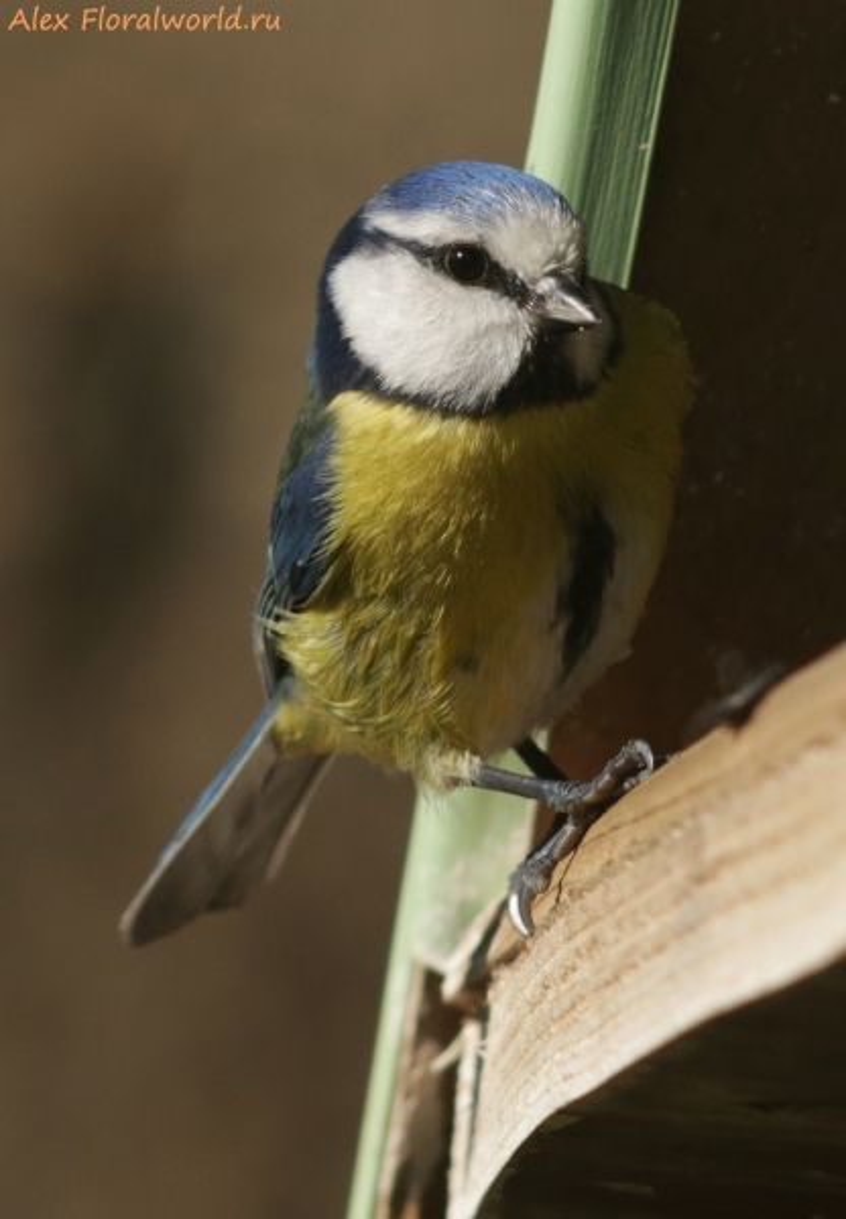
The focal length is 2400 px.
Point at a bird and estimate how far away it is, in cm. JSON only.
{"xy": [450, 527], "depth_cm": 25.2}
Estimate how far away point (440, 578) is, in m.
0.253
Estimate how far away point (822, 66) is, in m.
0.268
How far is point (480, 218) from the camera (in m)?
0.261
